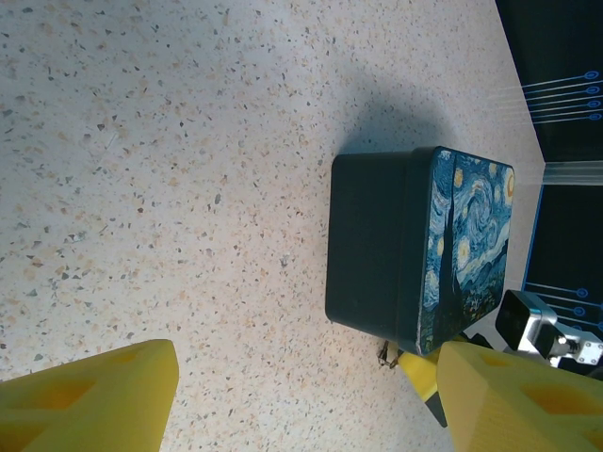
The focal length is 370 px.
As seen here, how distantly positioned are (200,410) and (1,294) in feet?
0.375

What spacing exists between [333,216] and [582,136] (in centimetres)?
69.1

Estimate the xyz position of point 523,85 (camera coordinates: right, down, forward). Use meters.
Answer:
(0.379, -0.240, 0.620)

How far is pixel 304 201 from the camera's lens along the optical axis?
24.3cm

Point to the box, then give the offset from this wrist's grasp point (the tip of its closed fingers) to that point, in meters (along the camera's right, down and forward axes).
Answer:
[377,249], offset (0.048, -0.019, 0.145)

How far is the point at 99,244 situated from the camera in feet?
0.505

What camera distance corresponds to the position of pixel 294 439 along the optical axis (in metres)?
0.258

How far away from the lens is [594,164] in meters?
0.752

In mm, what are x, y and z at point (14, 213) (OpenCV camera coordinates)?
(-105, -4, 132)

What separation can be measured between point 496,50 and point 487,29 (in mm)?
40

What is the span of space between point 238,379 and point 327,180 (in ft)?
0.463

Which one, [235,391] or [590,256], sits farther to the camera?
[590,256]

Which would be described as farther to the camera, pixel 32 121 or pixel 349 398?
pixel 349 398

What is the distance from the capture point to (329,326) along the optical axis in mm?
275

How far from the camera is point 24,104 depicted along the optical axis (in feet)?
0.431

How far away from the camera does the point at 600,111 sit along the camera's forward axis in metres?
0.624

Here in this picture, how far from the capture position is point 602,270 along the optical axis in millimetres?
708

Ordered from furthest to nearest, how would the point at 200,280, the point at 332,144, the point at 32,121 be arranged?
the point at 332,144, the point at 200,280, the point at 32,121
